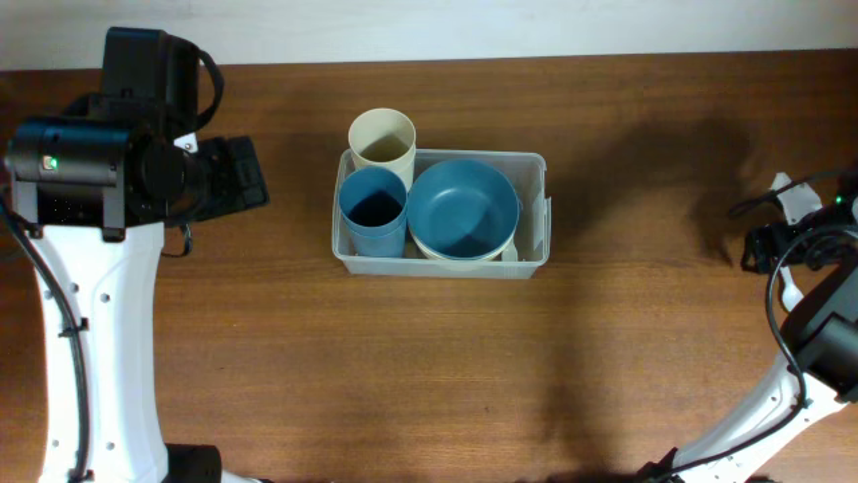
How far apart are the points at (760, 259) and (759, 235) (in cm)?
3.6
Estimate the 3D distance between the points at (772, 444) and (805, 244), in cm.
33.9
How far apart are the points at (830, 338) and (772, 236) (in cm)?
34.2
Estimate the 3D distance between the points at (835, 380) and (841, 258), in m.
0.333
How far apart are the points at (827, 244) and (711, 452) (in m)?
0.349
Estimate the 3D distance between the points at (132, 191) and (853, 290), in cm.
58.4
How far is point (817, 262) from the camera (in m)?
0.844
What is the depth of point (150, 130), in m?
0.380
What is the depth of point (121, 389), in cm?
37.4
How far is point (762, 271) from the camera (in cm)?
86.4
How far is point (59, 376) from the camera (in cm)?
36.9
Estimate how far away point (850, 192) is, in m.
0.730
